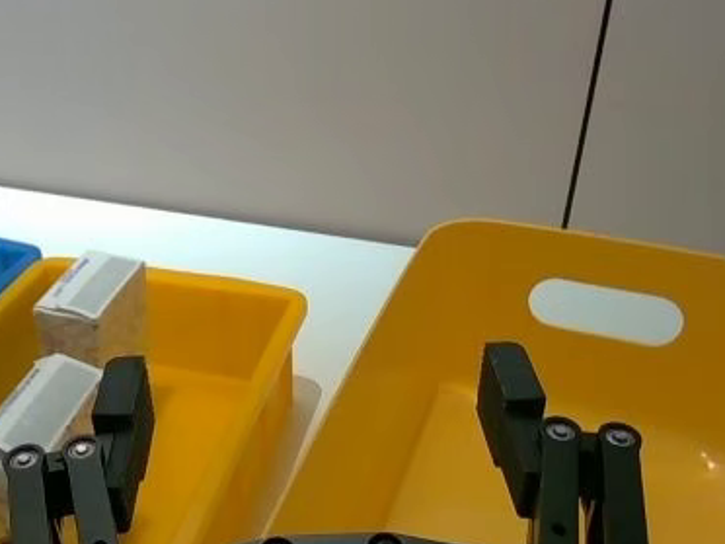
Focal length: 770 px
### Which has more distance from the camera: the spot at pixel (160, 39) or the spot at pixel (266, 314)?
The spot at pixel (160, 39).

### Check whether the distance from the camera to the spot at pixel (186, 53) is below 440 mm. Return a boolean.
False

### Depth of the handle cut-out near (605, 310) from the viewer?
Approx. 582 mm.

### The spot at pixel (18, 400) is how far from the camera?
Approx. 300 mm.

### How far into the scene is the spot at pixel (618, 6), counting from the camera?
Approx. 524 mm.

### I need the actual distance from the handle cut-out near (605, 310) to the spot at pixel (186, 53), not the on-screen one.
Approx. 386 mm.

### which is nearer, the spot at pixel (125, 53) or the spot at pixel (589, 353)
The spot at pixel (589, 353).

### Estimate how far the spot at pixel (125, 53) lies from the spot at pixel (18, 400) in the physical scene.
Approx. 414 mm.

